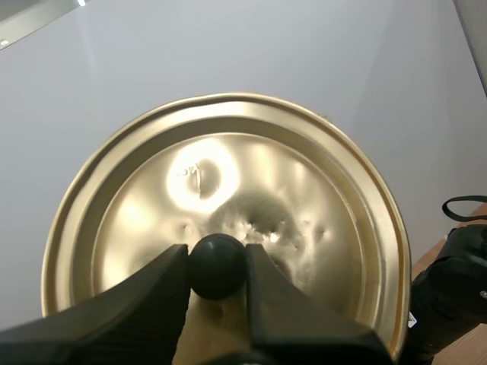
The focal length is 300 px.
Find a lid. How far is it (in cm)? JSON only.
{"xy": [251, 167], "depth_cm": 14.9}
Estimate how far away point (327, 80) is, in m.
0.560
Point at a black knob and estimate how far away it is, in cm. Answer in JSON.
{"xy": [217, 258], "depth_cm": 12.1}
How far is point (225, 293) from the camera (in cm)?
12.3
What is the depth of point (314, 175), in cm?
14.7
